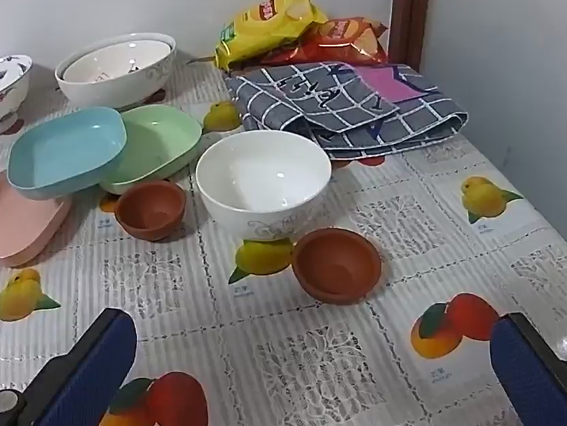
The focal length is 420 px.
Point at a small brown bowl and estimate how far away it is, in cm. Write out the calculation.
Pixel: (337, 266)
Edges: (292, 265), (380, 265)
Span in pixels = 380 - 292 = 88 px
Physical span: about 7.2 cm
Depth = focal length * physical span / span in pixels = 420 * 7.2 / 88 = 34.4 cm
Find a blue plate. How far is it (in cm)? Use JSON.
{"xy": [62, 156], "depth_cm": 42.2}
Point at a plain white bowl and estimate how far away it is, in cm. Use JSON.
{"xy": [262, 183], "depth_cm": 42.9}
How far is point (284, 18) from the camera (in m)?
0.599
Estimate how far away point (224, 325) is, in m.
0.318
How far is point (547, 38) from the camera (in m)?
0.493
